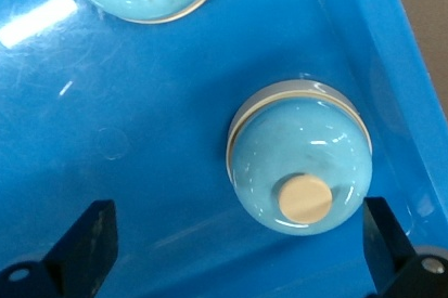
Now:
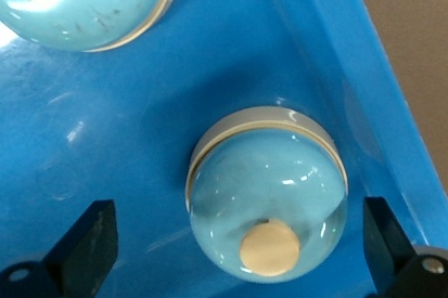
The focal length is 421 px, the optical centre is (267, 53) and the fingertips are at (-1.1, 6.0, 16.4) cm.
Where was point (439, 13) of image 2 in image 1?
out of view
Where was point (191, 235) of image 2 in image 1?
[230, 194]
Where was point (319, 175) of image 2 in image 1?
[348, 140]
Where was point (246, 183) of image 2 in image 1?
[282, 143]
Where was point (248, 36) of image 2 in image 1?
[288, 16]
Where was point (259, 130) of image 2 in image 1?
[294, 99]
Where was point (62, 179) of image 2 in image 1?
[114, 140]
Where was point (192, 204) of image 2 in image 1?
[232, 163]
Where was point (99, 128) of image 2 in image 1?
[150, 95]
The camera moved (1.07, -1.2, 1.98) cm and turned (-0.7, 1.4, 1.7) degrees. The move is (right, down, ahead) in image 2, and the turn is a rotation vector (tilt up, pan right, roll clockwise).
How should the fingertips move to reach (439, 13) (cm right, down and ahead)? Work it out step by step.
Match in image 1: out of view, so can't triangulate
Depth ≈ 16.2 cm
Right of the camera = (x − centre x) × depth / focal length = (439 − 267) × 16.2 / 421 = 6.6 cm
Down from the camera = (y − centre y) × depth / focal length = (13 − 53) × 16.2 / 421 = -1.5 cm
Offset = (right, down, depth) − fingertips = (6.6, -1.5, 16.2) − (-1.1, 6.0, 16.4) = (7.7, -7.5, -0.2) cm
Would the fingertips close on that exact spot? no
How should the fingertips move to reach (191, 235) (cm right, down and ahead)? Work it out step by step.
Match in image 1: (230, 194)
Lens distortion: small
With the camera's turn undone = (230, 194) rotated by (0.7, -1.4, -1.7) degrees = (224, 190)
Shift in y = 190 − 235 = -45 px
Pixels from centre = 190 − 53 = 137 px
Depth = (focal length × move down − pixels from centre × move ahead) / shift = (421 × (-1.2) − 137 × 1.98) / (-45) = (-505.2 − 271.26) / (-45) = -776.46 / (-45) = 17.3 cm
Right of the camera = (x − centre x) × depth / focal length = (191 − 267) × 17.3 / 421 = -3.1 cm
Down from the camera = (y − centre y) × depth / focal length = (235 − 53) × 17.3 / 421 = 7.5 cm
Offset = (right, down, depth) − fingertips = (-3.1, 7.5, 17.3) − (-1.1, 6.0, 16.4) = (-2.0, 1.5, 0.9) cm
Would the fingertips close on that exact spot? maybe
